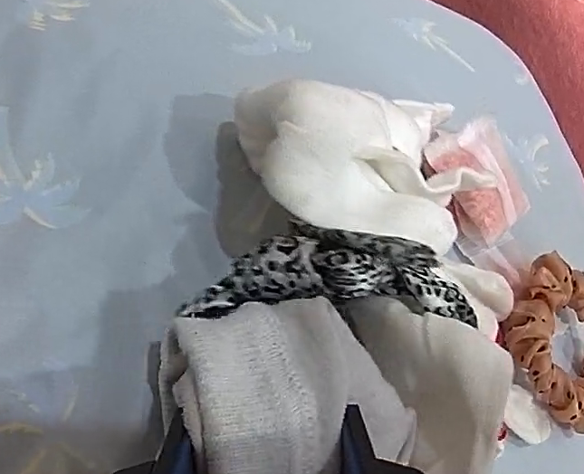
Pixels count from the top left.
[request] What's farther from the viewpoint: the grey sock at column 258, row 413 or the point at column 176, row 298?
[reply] The point at column 176, row 298.
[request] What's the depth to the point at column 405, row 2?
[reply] About 0.321 meters.
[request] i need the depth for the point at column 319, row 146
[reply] About 0.147 meters.
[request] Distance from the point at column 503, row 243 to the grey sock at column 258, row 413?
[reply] About 0.171 meters.
